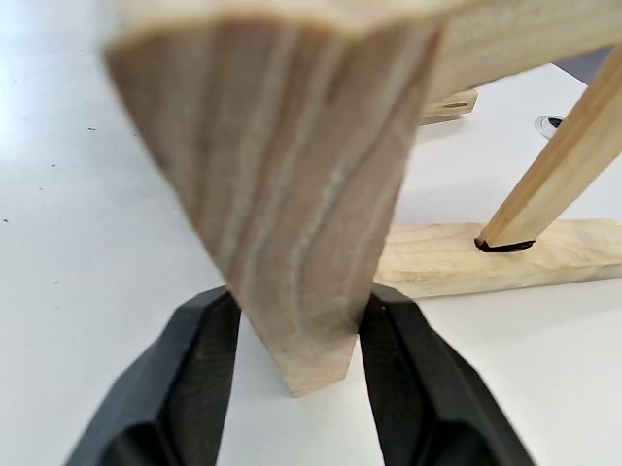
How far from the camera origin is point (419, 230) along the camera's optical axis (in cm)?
17.8

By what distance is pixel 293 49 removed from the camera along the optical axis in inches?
1.44

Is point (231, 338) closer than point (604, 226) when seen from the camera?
Yes

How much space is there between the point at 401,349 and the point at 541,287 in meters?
0.17

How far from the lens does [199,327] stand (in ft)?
0.22

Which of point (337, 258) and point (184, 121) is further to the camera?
point (337, 258)

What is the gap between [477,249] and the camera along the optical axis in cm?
17.3

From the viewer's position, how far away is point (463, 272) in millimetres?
164

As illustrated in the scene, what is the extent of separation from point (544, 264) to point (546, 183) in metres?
0.06

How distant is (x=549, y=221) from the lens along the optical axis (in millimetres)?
161

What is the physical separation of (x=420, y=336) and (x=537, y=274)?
0.15 meters

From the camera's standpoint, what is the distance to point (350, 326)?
0.09 meters

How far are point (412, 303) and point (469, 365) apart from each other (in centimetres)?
1.8

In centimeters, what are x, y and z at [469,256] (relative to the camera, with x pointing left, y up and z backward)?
(-9.5, 0.1, -17.0)

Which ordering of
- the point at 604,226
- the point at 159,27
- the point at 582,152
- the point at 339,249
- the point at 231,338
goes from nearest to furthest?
the point at 159,27, the point at 339,249, the point at 231,338, the point at 582,152, the point at 604,226

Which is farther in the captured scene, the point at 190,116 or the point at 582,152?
the point at 582,152

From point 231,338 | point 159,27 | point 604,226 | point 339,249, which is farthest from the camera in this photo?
point 604,226

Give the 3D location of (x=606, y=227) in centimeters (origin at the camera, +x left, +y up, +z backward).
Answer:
(-19.8, 2.1, -19.2)

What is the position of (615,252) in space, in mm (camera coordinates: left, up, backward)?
(-191, 4, -179)

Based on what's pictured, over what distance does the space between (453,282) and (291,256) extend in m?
0.13

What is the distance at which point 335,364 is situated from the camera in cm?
10.9

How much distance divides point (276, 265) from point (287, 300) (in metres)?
0.01

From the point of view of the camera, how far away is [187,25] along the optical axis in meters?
0.03
